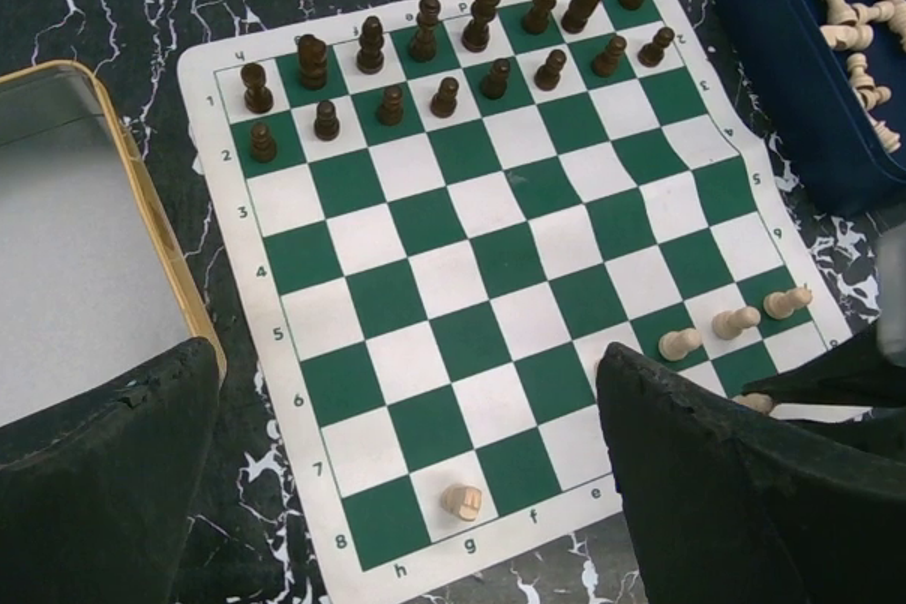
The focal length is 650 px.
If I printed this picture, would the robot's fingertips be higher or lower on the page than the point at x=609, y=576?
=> higher
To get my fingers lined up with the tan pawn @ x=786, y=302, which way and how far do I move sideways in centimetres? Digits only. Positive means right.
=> +21.6
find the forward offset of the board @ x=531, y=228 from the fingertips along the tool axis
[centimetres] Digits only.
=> 18.5
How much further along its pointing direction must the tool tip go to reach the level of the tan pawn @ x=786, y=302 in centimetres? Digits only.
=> 14.5
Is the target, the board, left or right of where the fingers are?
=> right
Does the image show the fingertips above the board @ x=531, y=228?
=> no
